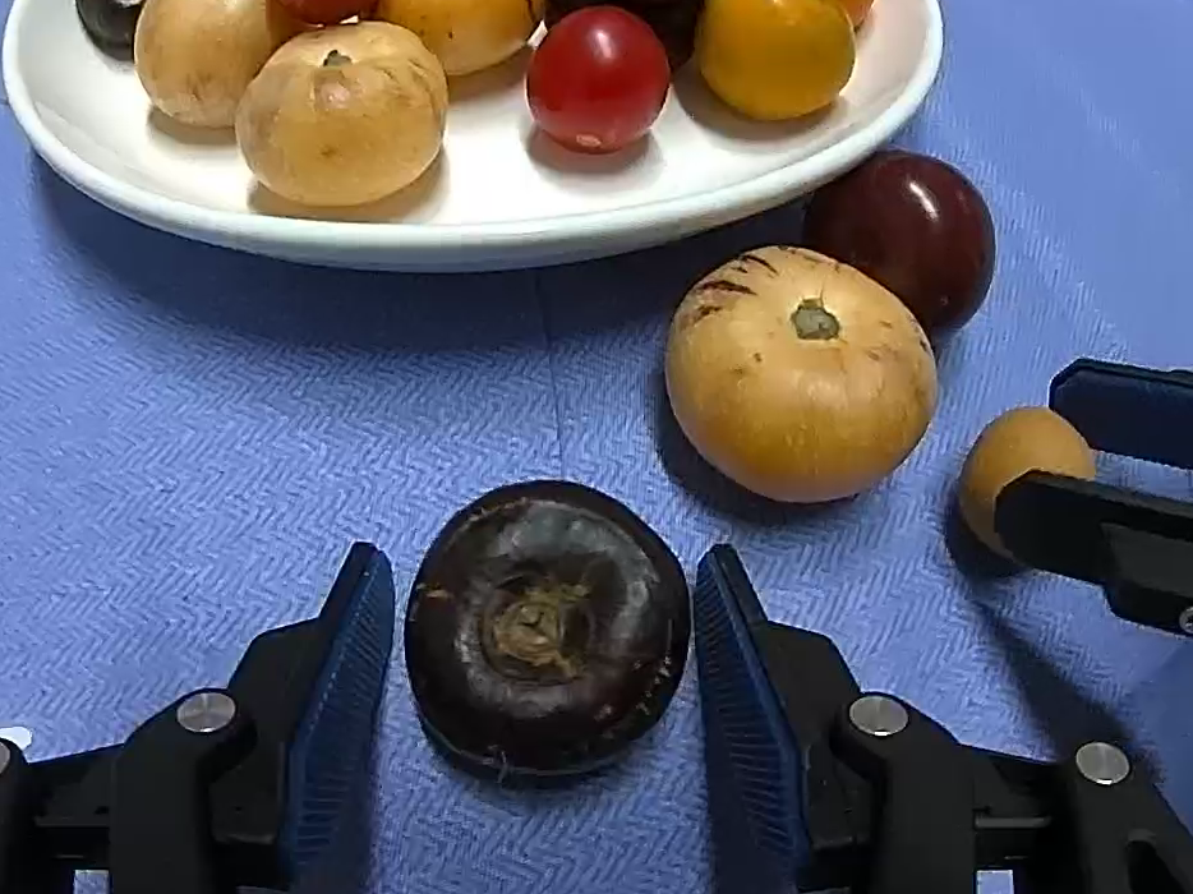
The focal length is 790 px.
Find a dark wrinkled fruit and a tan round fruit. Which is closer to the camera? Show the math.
Dark wrinkled fruit: pixel (546, 640), depth ≈ 10.2 cm
Tan round fruit: pixel (340, 120), depth ≈ 13.4 cm
Compare the depths: 10.2 < 13.4
Answer: dark wrinkled fruit
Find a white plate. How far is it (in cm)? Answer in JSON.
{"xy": [482, 196], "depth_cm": 16.3}
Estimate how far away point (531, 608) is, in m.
0.10
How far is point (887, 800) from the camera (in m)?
0.06
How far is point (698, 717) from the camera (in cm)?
11.5
